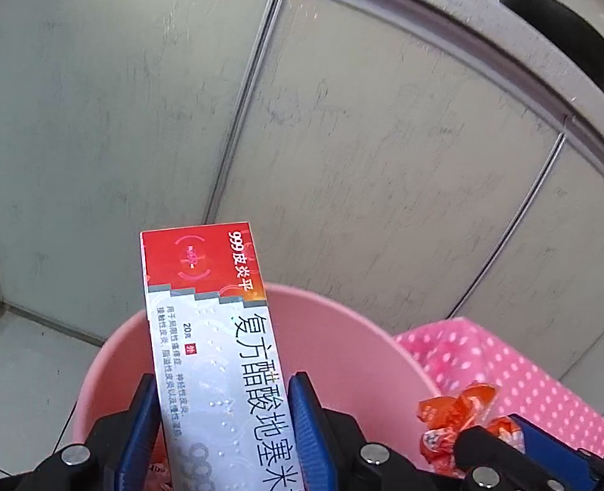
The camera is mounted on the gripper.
the depth at the point at [508, 102]? Give it in centimetres.

39.5

Of the point at [113, 120] and the point at [102, 250], which has the smaller depth?

point at [113, 120]

Can you tell how far the point at [255, 426] is from the camera? Give it in centimetres.

9.7

